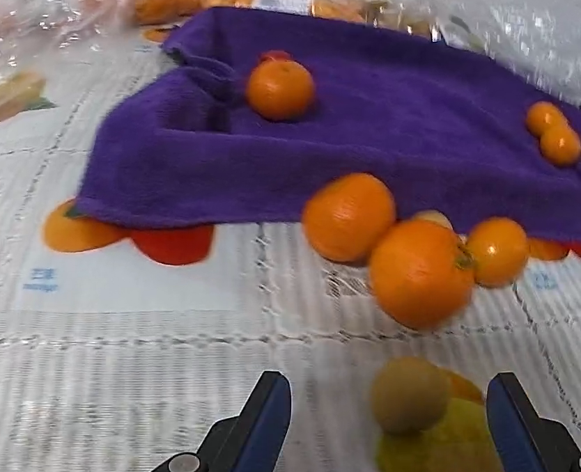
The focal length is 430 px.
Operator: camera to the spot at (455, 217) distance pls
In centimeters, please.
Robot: 20.7
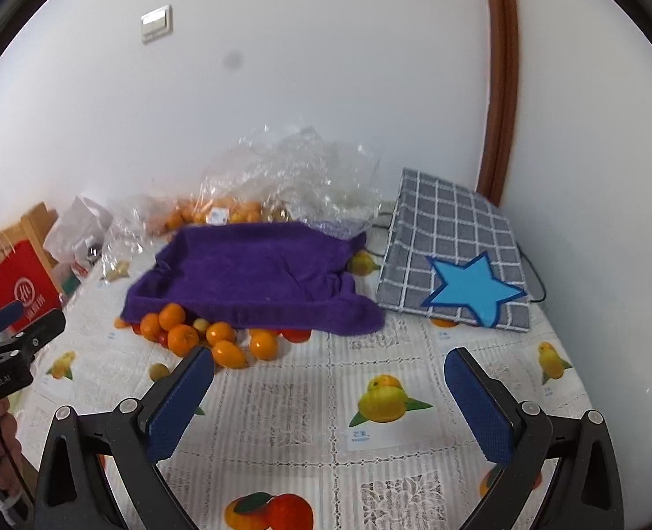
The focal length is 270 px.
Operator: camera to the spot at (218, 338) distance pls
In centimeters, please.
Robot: 30.9
